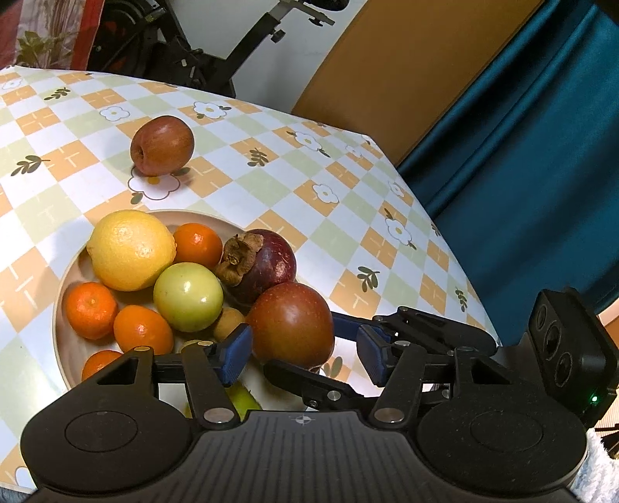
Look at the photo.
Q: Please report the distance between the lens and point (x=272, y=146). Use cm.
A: Around 39.7 cm.
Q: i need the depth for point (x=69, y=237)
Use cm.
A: I'd say 17.2 cm.
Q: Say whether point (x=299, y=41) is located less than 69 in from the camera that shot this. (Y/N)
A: Y
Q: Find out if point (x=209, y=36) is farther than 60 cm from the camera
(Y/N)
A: Y
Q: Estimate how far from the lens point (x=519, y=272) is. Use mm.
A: It's roughly 439 mm from the lens.
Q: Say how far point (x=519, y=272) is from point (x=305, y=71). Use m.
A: They're about 1.063 m apart.
